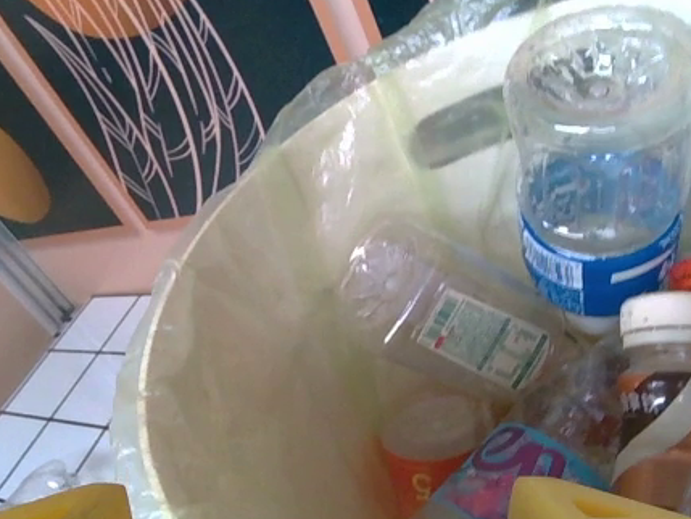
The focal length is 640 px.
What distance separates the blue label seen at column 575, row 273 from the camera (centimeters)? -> That's 26.8 cm.
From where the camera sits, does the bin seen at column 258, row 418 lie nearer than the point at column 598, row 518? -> No
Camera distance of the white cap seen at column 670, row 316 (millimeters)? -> Around 232 mm.
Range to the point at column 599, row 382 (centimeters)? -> Looks like 25.8 cm.
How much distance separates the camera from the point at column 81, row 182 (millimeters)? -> 715 mm, roughly.
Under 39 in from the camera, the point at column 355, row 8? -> Yes
